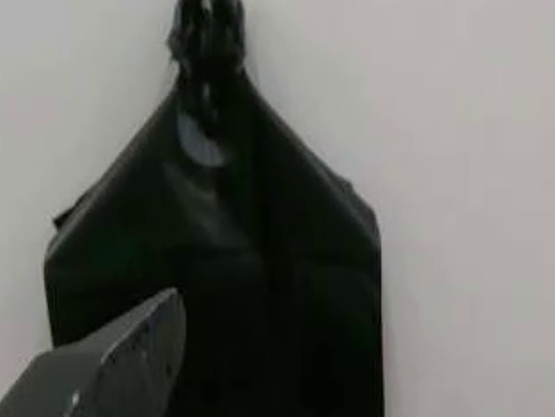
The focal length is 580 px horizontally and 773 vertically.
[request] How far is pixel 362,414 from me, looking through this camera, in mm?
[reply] 526 millimeters.
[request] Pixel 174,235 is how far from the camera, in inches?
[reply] 21.3 inches.
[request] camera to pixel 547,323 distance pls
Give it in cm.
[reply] 53.8 centimeters.
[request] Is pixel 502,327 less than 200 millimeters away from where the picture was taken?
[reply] No.
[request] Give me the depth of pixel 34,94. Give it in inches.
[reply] 22.7 inches.
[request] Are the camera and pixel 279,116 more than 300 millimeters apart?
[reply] Yes.
